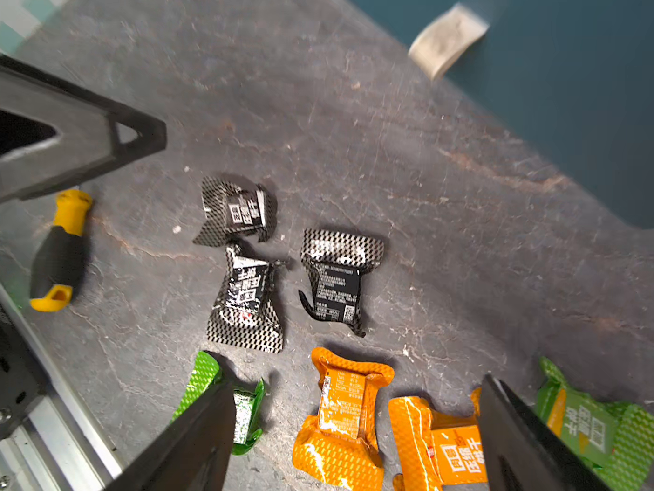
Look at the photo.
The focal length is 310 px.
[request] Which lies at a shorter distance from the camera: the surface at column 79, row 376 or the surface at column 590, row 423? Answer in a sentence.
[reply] Comparing how far the surface at column 79, row 376 and the surface at column 590, row 423 are from the camera, the nearer is the surface at column 590, row 423.
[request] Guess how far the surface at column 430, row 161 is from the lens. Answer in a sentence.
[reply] The scene depth at the surface at column 430, row 161 is 11.1 inches.
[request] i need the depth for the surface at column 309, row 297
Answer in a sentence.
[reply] Relative to the camera, the surface at column 309, row 297 sits at a depth of 11.0 inches.
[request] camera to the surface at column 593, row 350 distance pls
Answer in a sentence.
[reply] The surface at column 593, row 350 is at a depth of 9.0 inches.
